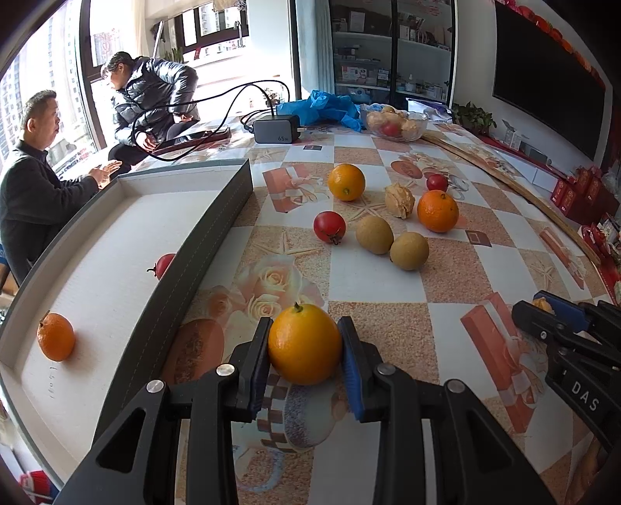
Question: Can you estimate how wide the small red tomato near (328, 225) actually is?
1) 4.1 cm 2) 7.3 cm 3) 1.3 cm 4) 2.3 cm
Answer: 4) 2.3 cm

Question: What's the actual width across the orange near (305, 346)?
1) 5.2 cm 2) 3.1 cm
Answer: 2) 3.1 cm

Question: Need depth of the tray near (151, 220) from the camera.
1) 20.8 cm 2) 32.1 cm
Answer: 1) 20.8 cm

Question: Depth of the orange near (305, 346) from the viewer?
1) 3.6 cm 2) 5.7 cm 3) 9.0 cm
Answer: 3) 9.0 cm

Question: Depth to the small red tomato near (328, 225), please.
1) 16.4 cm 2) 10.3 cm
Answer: 1) 16.4 cm

